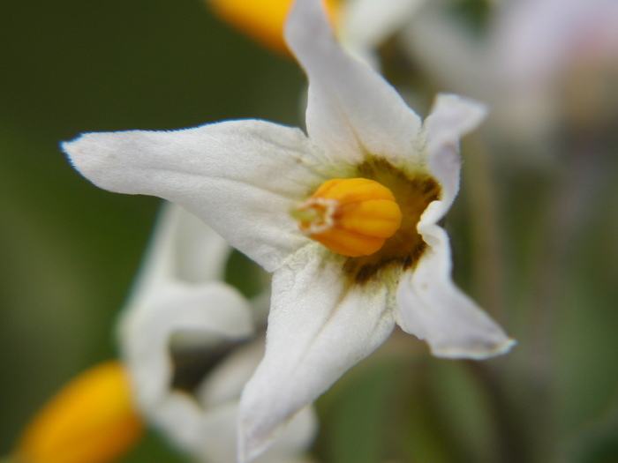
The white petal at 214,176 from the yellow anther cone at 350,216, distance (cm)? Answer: 0.6
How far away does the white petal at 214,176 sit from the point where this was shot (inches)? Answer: 2.0
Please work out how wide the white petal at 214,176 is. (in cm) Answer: 0.4
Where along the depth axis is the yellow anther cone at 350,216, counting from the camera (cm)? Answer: 4.8
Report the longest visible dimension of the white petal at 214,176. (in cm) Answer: 1.0
